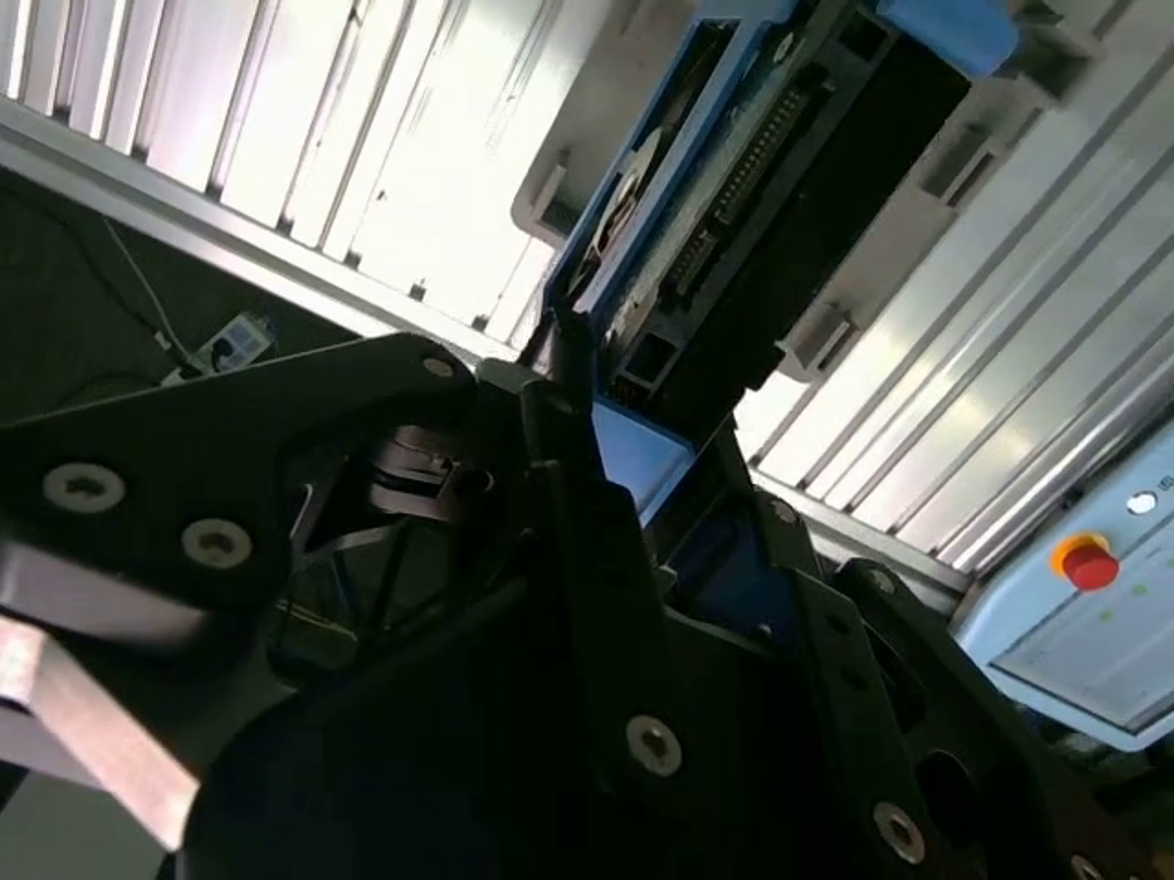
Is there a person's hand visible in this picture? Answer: No, there is no hand in view.
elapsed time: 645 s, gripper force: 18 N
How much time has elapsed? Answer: 645 s
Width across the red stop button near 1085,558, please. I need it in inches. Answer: 1.3 inches
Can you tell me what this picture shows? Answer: A black robotic gripper reaches toward a blue and black device with exposed electronics, above a grooved metal table with a light blue control panel off to the right.
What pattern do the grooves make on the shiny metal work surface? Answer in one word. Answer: Stripes
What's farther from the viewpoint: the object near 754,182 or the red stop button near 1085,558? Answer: the red stop button
